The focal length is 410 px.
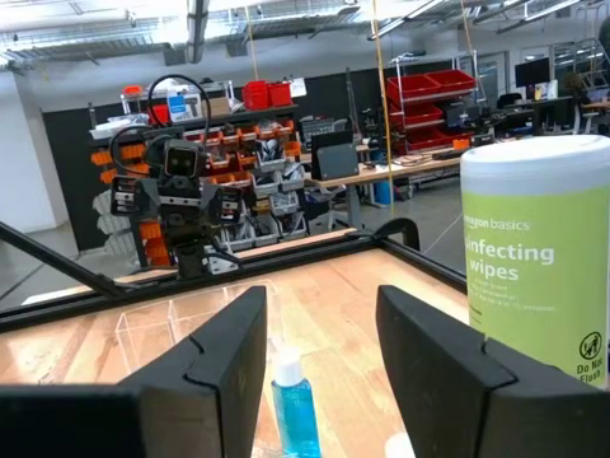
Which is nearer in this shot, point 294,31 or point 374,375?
point 374,375

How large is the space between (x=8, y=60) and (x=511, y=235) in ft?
17.55

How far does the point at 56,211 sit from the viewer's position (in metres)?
4.55

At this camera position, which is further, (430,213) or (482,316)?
(430,213)

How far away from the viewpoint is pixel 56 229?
445.8 cm

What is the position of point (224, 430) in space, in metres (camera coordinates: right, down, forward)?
(-0.012, 0.030, 0.060)

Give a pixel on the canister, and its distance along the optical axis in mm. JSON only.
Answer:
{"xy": [535, 248], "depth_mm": 310}

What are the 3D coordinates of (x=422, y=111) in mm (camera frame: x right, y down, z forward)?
(1287, -1295, 4583)

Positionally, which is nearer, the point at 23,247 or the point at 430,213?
the point at 23,247

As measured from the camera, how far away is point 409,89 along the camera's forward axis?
14.940 feet

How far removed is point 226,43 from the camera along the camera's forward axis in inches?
190.78

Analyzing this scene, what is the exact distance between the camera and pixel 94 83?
179.85 inches

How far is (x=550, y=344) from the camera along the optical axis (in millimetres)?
327

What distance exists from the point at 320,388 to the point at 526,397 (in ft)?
1.25

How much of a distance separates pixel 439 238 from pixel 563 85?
2794mm

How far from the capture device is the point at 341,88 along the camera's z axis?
4.86m

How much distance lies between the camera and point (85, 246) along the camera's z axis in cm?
364.6

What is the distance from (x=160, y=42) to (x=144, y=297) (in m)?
4.47
